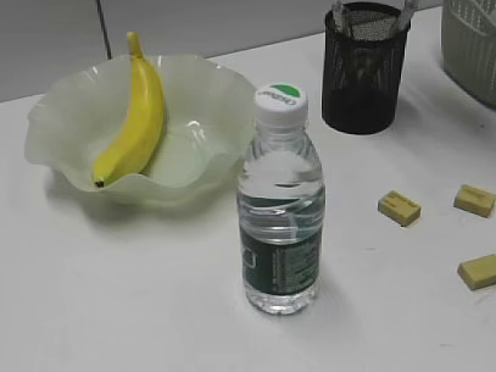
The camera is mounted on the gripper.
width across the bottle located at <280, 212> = 2.2 inches
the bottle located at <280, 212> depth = 14.8 inches
